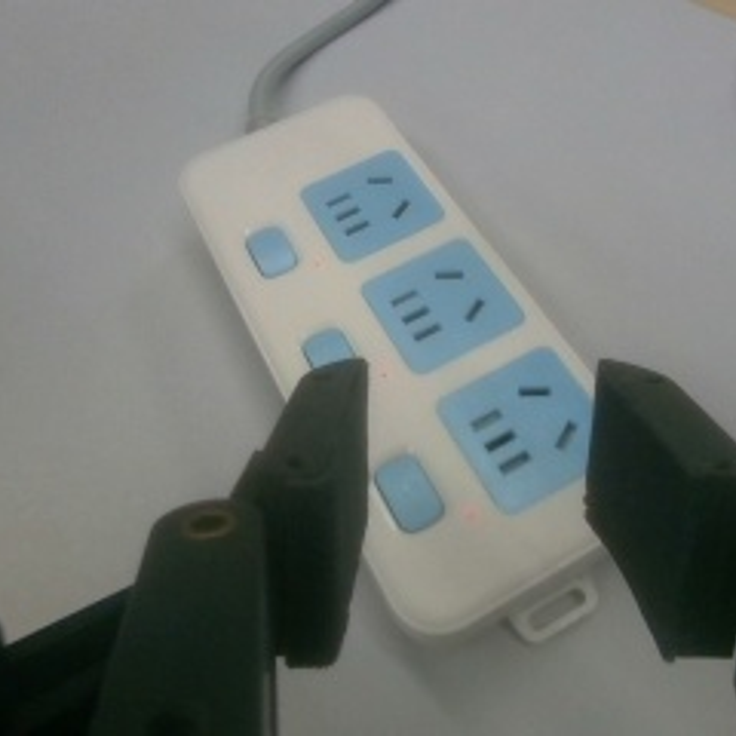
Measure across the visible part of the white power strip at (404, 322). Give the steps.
Physical size ≈ 17.4 cm
Endpoints: (300, 116), (560, 630)
Apparent size = √((560 - 300)² + (630 - 116)²) = 576 px
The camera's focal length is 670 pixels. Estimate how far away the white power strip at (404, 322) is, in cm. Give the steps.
Distance from the camera = focal length · physical size / apparent size = 670 · 17.4 / 576 = 20.2 cm
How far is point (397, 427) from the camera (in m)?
0.164
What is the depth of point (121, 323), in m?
0.219
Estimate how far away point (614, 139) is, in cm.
24.8
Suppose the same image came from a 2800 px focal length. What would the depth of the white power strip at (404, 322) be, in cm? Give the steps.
Distance from the camera = focal length · physical size / apparent size = 2800 · 17.4 / 576 = 84.6 cm
